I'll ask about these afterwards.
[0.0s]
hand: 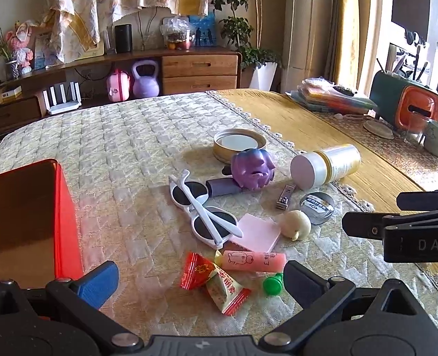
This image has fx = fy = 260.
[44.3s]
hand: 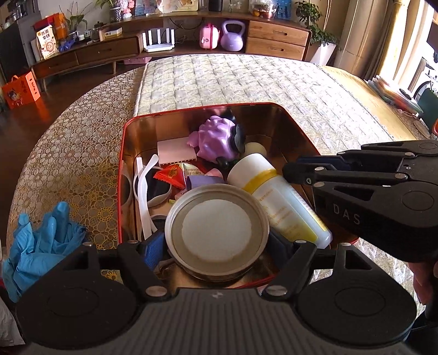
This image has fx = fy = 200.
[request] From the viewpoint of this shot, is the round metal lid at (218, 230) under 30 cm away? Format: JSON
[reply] {"result": true}
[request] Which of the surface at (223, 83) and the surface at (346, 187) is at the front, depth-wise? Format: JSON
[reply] {"result": "surface at (346, 187)"}
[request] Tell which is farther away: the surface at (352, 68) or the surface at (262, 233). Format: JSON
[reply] {"result": "surface at (352, 68)"}
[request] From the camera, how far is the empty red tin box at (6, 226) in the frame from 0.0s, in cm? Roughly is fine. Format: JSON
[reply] {"result_cm": 22}
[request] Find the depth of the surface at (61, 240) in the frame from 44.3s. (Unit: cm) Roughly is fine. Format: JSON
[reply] {"result_cm": 15}
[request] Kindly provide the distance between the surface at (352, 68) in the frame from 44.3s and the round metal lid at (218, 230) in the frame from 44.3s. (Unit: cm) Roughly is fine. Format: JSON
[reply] {"result_cm": 200}
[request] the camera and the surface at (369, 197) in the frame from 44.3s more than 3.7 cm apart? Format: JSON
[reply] {"result": true}
